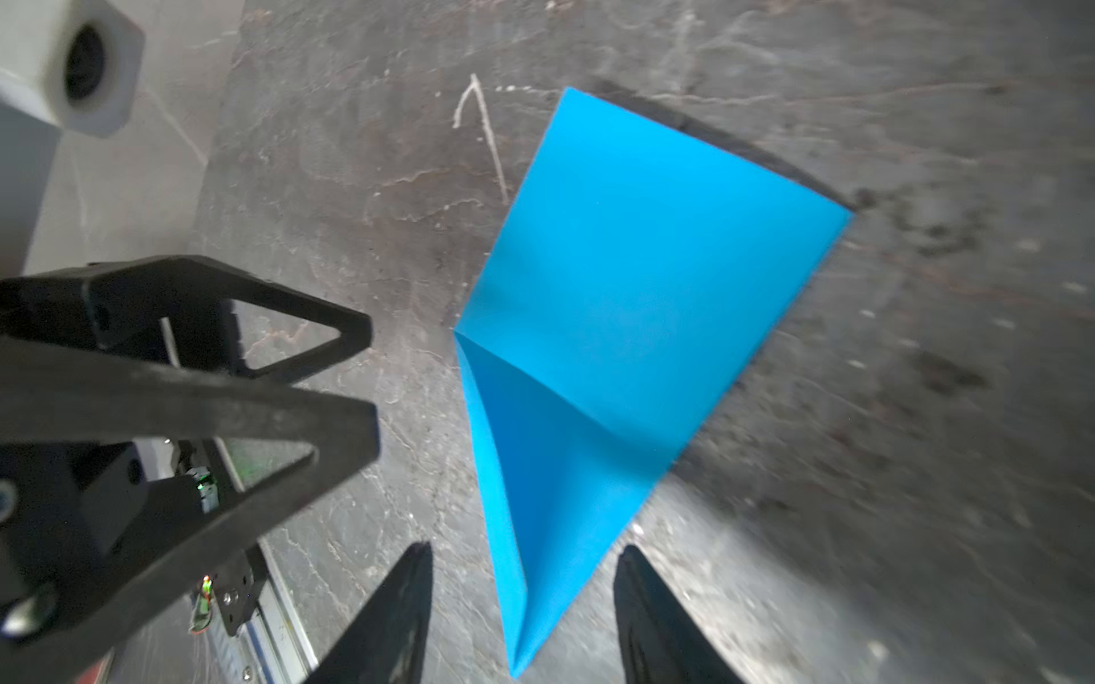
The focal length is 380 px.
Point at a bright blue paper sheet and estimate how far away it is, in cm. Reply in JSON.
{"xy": [659, 248], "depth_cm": 13.4}
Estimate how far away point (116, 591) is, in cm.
7.7
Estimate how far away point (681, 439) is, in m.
0.130
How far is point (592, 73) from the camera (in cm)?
15.5
